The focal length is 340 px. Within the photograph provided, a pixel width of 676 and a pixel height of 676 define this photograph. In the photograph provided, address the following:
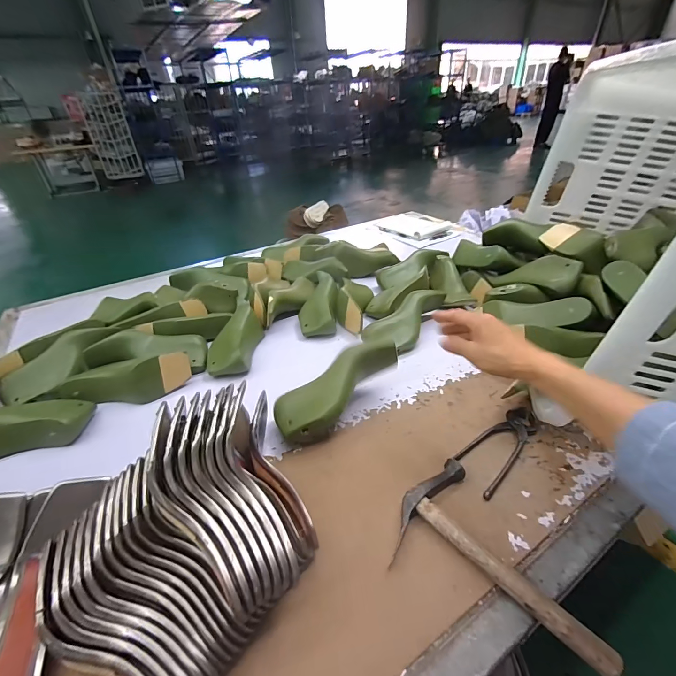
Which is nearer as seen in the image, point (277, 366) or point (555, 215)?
point (277, 366)

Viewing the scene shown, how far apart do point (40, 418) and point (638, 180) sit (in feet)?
4.313

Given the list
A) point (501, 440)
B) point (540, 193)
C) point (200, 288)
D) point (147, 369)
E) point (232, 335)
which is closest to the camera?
point (501, 440)

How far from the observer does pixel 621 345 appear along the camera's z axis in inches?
15.75

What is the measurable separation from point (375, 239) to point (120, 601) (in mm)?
1248

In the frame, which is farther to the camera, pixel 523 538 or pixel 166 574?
pixel 523 538

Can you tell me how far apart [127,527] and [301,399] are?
25.5 cm

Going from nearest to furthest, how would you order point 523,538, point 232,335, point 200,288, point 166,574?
point 166,574 → point 523,538 → point 232,335 → point 200,288

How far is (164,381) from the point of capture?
2.034 feet

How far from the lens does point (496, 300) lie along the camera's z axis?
69.7 cm

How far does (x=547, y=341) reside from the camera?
569mm

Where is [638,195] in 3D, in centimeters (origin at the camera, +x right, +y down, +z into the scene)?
(73.4, -34.9, 82.4)

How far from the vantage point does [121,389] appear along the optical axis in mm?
617

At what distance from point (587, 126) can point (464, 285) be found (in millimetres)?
456

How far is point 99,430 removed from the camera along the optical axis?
57.7 centimetres

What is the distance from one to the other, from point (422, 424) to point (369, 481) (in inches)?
5.15

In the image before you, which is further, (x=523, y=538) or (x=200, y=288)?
(x=200, y=288)

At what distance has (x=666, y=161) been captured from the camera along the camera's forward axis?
30.44 inches

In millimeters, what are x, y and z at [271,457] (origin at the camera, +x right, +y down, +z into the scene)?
(-100, 178, 503)

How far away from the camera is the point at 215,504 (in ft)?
1.139

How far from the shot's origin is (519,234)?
812 mm

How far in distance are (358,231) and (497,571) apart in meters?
1.257

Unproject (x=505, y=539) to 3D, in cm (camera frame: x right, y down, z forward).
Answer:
(19.7, 23.7, 39.7)
